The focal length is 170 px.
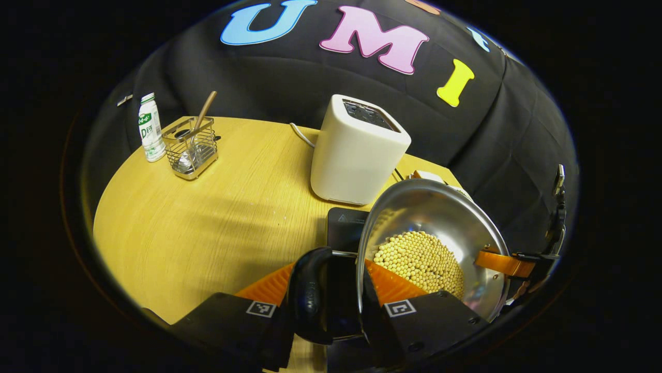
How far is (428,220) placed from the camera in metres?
0.221

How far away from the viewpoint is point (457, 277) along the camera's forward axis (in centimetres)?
16.5

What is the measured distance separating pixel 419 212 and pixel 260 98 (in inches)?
25.09

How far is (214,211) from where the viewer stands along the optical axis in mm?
218

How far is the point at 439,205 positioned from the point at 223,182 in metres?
0.369

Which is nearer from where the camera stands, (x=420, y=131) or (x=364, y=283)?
(x=364, y=283)

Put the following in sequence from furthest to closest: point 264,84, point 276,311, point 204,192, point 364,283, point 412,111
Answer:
point 412,111
point 264,84
point 204,192
point 364,283
point 276,311

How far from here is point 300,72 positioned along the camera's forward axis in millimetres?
431

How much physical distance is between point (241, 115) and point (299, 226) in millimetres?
572

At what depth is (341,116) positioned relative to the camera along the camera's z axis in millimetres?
184

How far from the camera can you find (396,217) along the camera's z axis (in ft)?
0.666

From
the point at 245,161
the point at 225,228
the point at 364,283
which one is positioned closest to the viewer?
the point at 364,283

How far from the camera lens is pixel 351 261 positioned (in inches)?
5.34

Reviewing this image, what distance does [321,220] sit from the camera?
275 millimetres

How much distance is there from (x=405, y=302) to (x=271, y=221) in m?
0.227

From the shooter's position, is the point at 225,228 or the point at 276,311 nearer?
the point at 276,311

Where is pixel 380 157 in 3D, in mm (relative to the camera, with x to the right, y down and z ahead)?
(60, -48, 213)

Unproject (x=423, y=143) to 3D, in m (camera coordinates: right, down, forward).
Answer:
(0.417, -0.247, 0.684)

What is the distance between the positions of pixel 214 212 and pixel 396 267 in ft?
0.915

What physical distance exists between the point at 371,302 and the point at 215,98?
0.767 meters

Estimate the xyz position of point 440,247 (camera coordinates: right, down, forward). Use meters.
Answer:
(0.162, 0.099, 0.204)

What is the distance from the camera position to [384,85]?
479 mm

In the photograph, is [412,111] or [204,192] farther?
[412,111]
